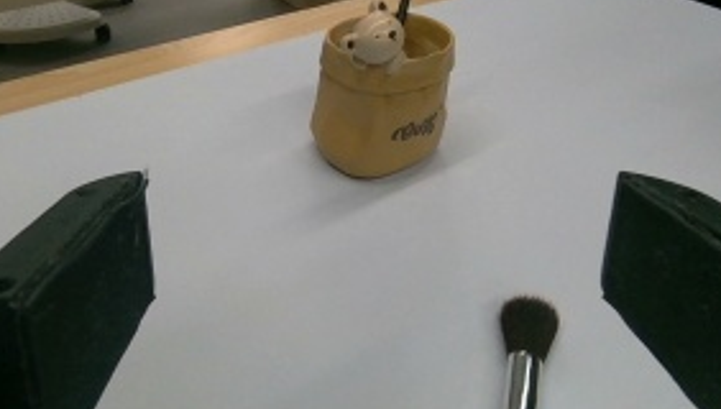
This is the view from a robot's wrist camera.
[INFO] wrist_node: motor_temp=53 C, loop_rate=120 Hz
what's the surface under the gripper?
white tabletop with a wood-coloured edge
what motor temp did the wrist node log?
The wrist node logged a motor temp of 53 C.
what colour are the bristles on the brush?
dark brown to black
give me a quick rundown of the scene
A tan pouch-shaped holder with a small animal figure at its rim stands on a white surface. A brush with dark bristles and a shiny metal ferrule is nearer the camera, partly cut off by the bottom edge. Dark gripper fingers show on the left and right.
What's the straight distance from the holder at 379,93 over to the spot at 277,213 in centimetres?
I get 8.9 cm.
